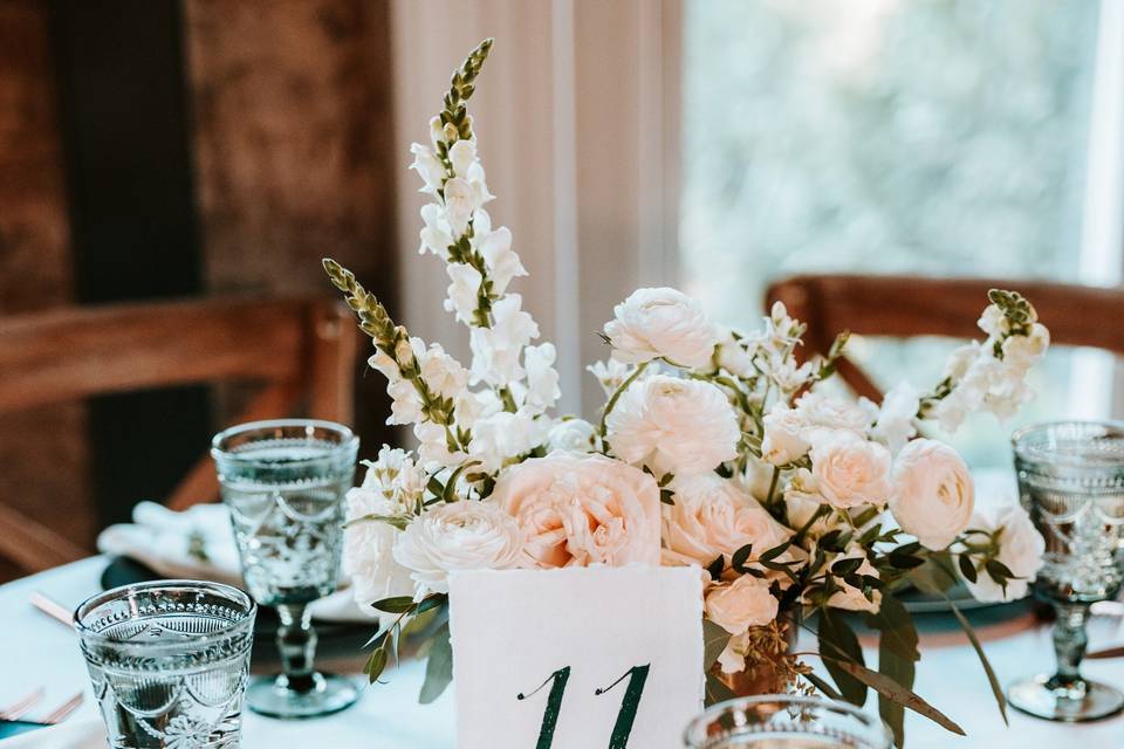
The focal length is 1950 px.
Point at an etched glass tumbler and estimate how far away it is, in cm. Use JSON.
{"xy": [290, 543], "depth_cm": 110.5}
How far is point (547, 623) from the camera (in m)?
0.904
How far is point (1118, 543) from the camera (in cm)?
107.4
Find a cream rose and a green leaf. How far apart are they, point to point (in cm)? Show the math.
Cream rose: pixel (582, 510), depth ≈ 91.4 cm
Green leaf: pixel (896, 693), depth ≈ 93.4 cm
Gap in the image plane ≈ 17.5 cm
Depth gap = 93.4 - 91.4 = 2.0 cm
Distance = √(gap in the image plane² + depth gap²) = √(17.5² + 2.0²) = 17.6 cm
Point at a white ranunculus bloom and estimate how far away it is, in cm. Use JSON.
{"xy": [673, 426], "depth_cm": 91.3}
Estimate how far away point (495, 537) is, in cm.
90.1
